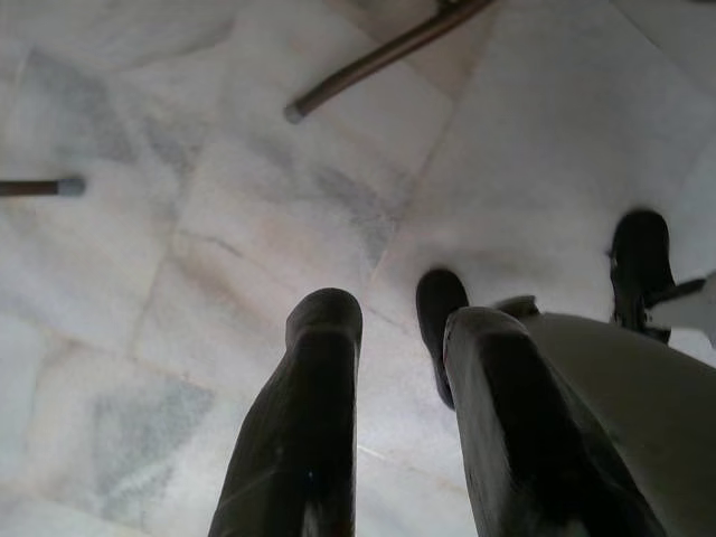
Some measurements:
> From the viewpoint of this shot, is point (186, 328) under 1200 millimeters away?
yes
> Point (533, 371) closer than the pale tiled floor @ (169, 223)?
yes
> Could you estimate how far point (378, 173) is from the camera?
601 millimeters
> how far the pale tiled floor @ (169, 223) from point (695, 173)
697 millimeters
